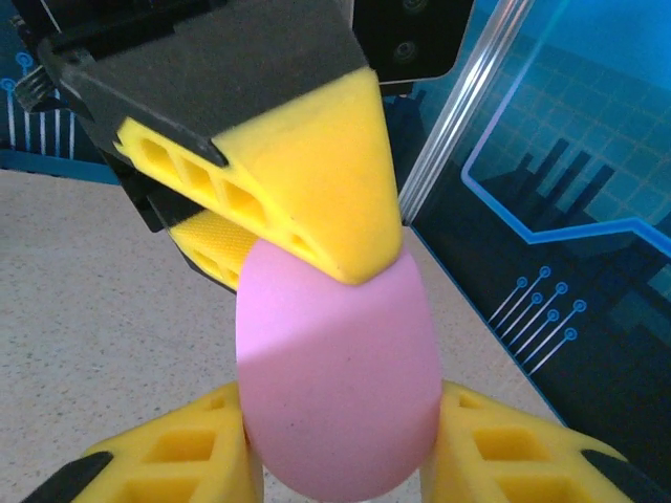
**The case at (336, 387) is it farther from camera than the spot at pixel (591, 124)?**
no

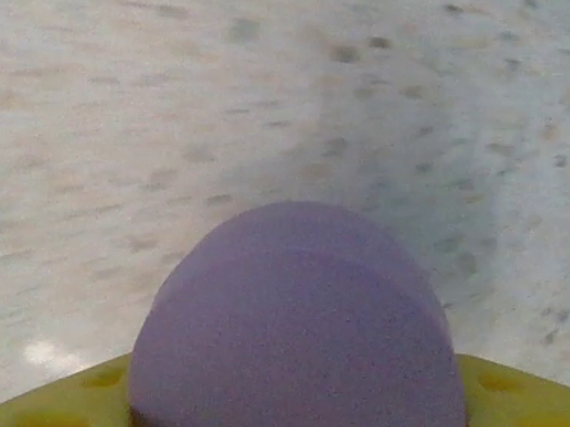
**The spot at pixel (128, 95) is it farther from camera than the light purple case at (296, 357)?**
yes

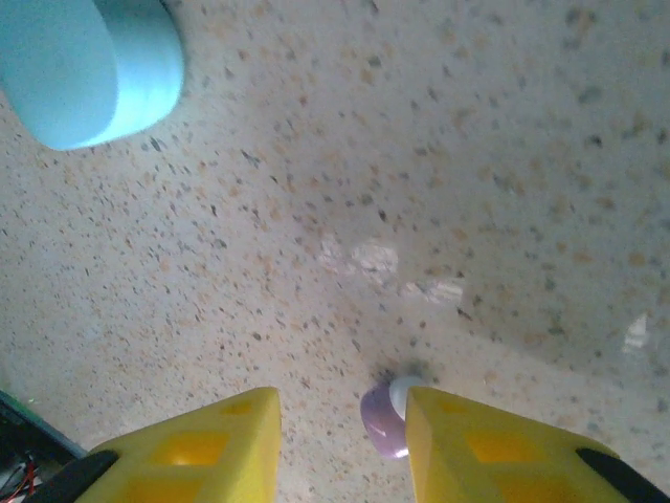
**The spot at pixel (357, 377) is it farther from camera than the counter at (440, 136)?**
yes

